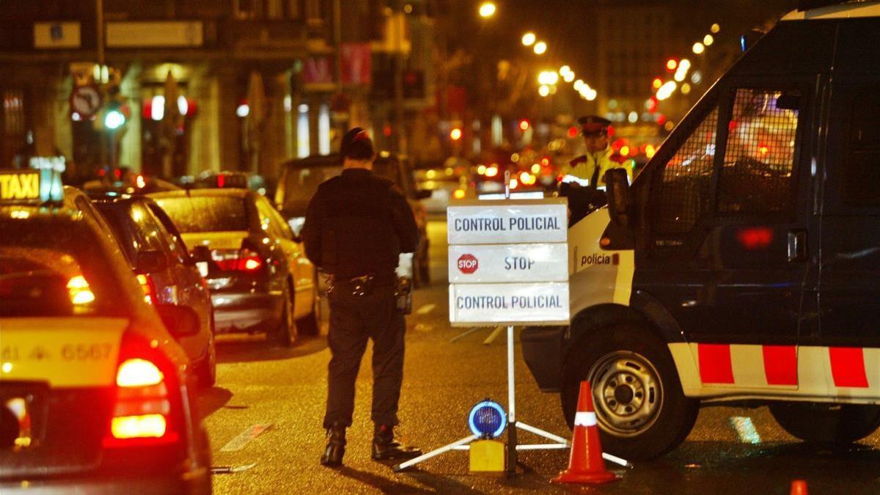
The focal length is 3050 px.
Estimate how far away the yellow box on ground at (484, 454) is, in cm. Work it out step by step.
Endpoints: (468, 456), (505, 456)
True size ~ 19.4 cm
Size in the image = 505 - 468 = 37 px
Distance from the camera = focal length * true size / size in the image = 3050 * 19.4 / 37 = 1599.2 cm
